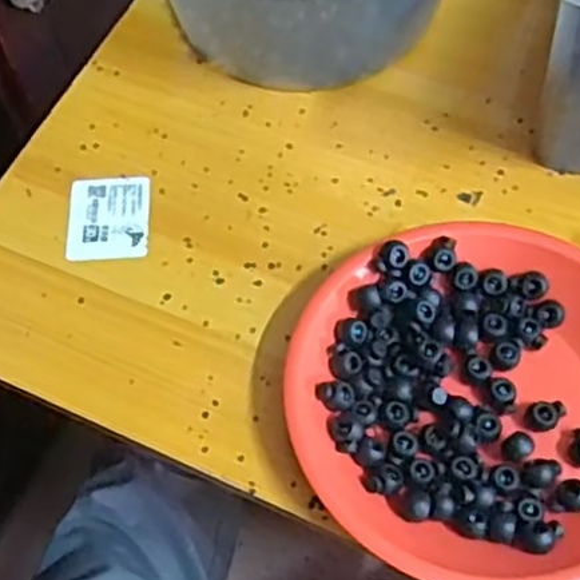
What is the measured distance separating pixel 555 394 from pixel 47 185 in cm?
32.6

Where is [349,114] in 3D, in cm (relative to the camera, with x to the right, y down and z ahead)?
(3.7, -11.2, 52.6)

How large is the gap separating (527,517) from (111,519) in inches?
13.09

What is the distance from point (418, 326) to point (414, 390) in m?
0.035

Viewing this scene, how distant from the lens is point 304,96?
53.3 cm

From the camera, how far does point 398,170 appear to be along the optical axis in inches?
19.90

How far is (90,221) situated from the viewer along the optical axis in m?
0.490

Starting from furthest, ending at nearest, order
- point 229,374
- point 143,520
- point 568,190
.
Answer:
point 143,520
point 568,190
point 229,374

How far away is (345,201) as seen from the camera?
0.494m

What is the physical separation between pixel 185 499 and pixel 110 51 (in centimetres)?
36.4

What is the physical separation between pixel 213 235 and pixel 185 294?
42 millimetres

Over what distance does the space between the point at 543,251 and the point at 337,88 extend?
17.8 centimetres

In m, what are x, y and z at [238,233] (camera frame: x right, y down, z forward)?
(-0.032, -0.034, 0.484)

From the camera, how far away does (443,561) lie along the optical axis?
0.379 m

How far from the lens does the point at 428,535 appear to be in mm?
388

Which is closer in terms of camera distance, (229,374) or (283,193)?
(229,374)

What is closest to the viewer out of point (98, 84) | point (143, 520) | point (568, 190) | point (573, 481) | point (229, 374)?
point (573, 481)

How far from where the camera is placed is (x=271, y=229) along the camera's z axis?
48.5cm

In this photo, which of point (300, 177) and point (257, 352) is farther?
point (300, 177)

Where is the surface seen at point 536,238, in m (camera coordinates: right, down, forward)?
(0.134, -0.027, 0.449)

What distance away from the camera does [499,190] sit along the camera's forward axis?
19.51 inches

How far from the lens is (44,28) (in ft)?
1.836

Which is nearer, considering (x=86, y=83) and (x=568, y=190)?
(x=568, y=190)
